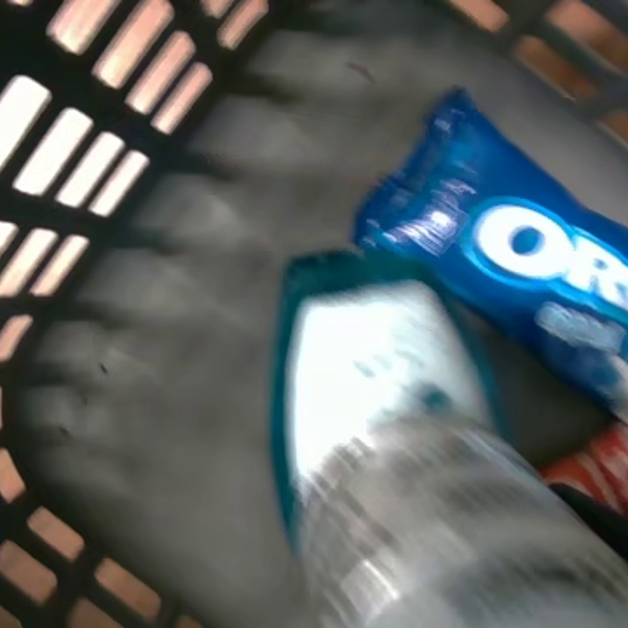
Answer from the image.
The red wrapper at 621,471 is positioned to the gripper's right.
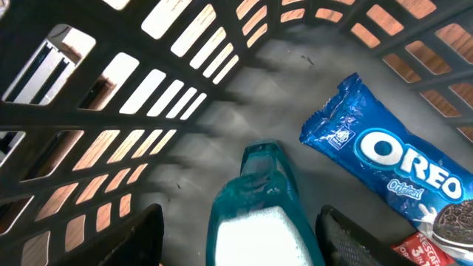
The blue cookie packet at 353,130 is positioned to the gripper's right.
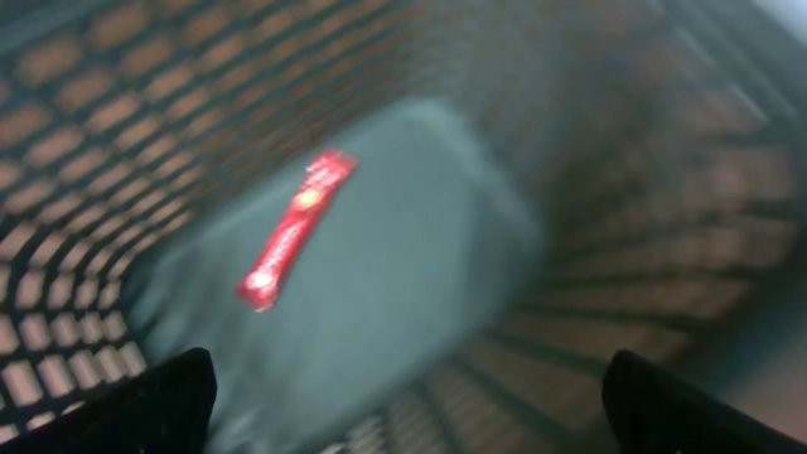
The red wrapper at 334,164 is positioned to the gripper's left.
